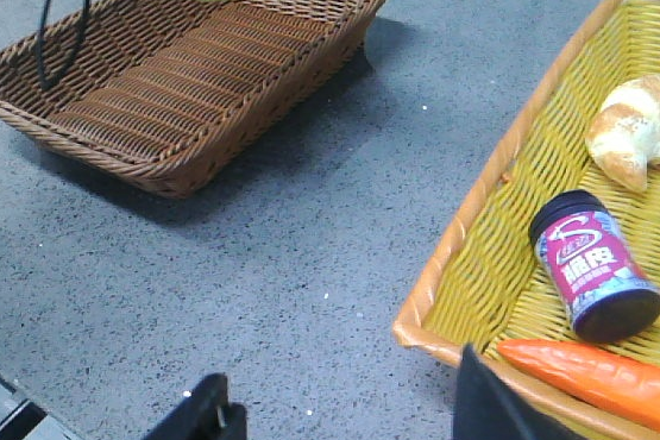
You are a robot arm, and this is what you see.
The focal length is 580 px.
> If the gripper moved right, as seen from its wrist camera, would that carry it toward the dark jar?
Yes.
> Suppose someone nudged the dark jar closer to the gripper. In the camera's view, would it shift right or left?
Left.
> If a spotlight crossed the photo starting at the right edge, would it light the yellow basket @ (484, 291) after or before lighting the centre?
Before.
